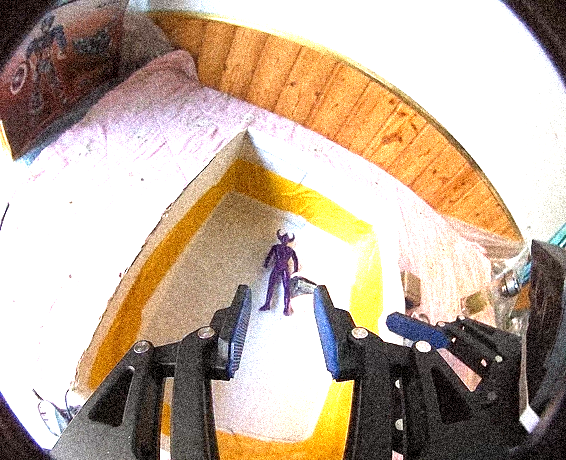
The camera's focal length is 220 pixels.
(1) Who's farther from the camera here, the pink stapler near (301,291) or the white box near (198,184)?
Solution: The pink stapler
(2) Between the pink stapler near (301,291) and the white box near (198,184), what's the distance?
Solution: 172 mm
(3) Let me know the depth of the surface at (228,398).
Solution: 183 mm
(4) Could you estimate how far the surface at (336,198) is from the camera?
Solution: 276 mm
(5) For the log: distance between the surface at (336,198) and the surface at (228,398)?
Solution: 276 mm
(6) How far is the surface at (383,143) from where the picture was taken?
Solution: 511 mm
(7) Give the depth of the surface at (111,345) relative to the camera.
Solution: 115 mm
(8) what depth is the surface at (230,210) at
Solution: 309 mm
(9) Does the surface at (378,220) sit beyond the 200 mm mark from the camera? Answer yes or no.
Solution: Yes
